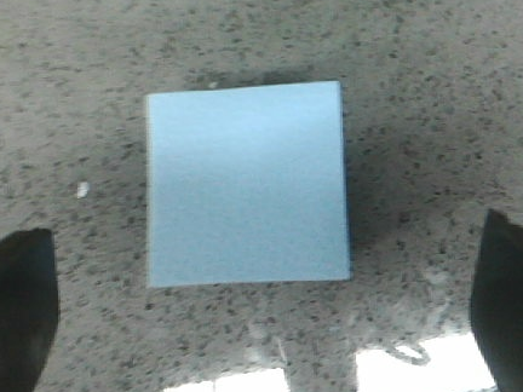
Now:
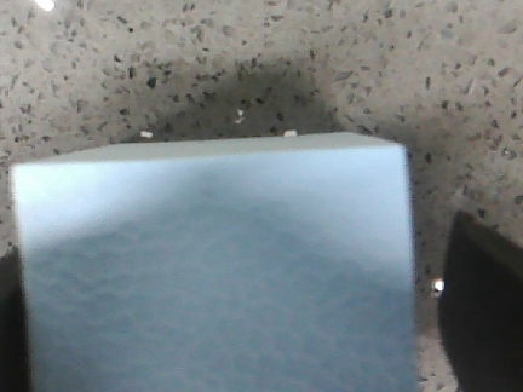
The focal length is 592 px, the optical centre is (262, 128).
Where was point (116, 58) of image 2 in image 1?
[191, 70]
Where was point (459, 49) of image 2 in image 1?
[401, 64]
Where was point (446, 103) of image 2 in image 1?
[393, 97]
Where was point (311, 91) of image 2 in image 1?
hidden
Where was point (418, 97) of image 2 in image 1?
[376, 94]
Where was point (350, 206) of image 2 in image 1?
[317, 111]
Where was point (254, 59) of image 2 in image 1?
[275, 71]
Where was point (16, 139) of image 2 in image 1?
[128, 119]
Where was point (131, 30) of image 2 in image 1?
[200, 54]
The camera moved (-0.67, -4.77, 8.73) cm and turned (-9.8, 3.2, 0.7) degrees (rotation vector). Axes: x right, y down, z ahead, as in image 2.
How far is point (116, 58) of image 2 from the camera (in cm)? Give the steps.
Match in image 1: (191, 70)
Lens distortion: small
With the camera's turn undone = (191, 70) rotated by (9.8, -3.2, -0.7) degrees = (153, -35)
Parallax in y = -35 − 58 = -93 px
Pixels from centre = -35 − 128 = -163 px
Depth = (focal length × move down − pixels from centre × move ahead) ÷ parallax = (592 × (-4.77) − (-163) × 8.73) ÷ (-93) = (-2823.84 − (-1422.99)) ÷ (-93) = -1400.85 ÷ (-93) = 15.1 cm
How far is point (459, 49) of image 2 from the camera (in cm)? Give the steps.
Match in image 1: (401, 64)
Lens distortion: small
With the camera's turn undone = (401, 64) rotated by (9.8, -3.2, -0.7) degrees = (369, -42)
Parallax in y = -42 − 49 = -91 px
Pixels from centre = -42 − 128 = -170 px
Depth = (focal length × move down − pixels from centre × move ahead) ÷ parallax = (592 × (-4.77) − (-170) × 8.73) ÷ (-91) = (-2823.84 − (-1484.1)) ÷ (-91) = -1339.74 ÷ (-91) = 14.7 cm
